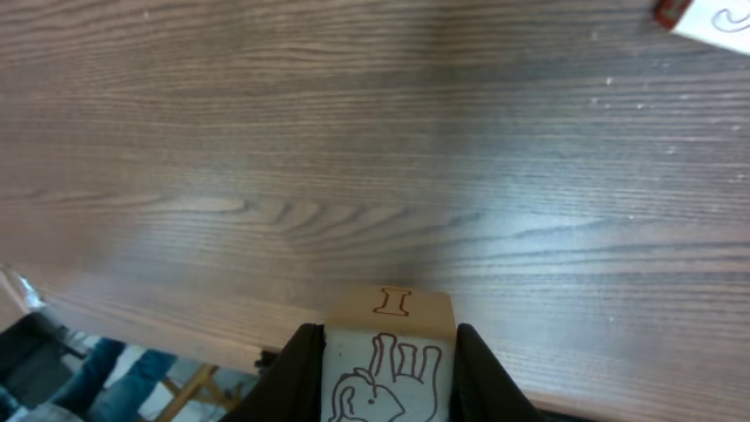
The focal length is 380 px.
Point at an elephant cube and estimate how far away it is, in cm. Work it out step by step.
Location: (389, 322)
Edges: (324, 354), (452, 354)
Apparent size = 452 - 324 = 128 px
True size: about 2.9 cm
Distance = focal length * true size / apparent size = 380 * 2.9 / 128 = 8.6 cm
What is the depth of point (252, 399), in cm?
6.0
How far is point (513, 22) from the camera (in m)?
0.18
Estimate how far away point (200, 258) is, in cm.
37.3
